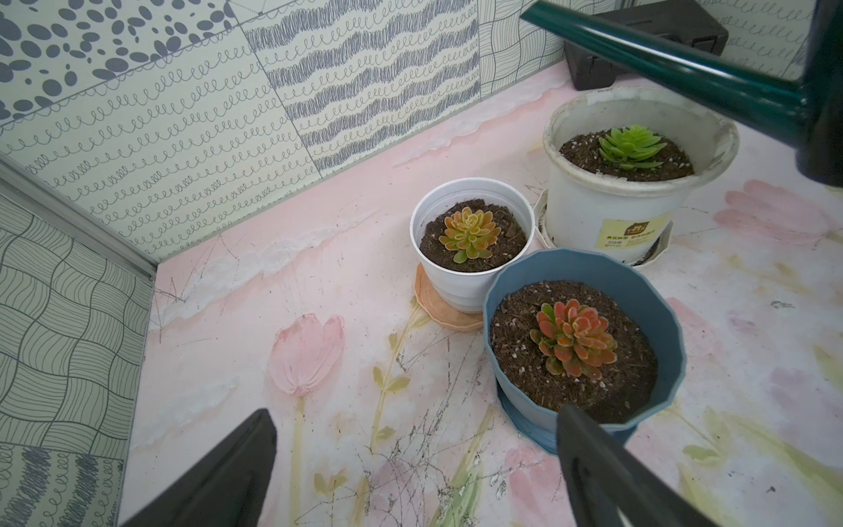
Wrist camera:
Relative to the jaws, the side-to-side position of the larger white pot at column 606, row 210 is 8 inches right.
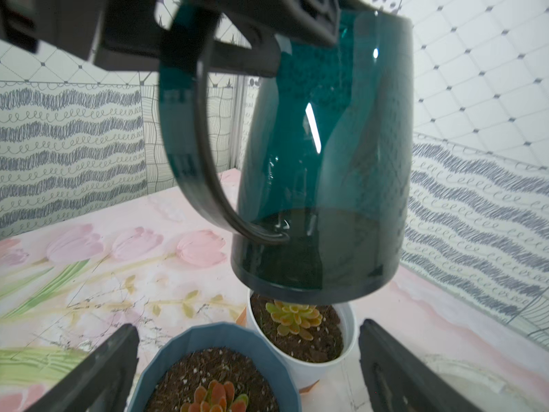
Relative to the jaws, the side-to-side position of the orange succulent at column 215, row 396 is 1 inch left.
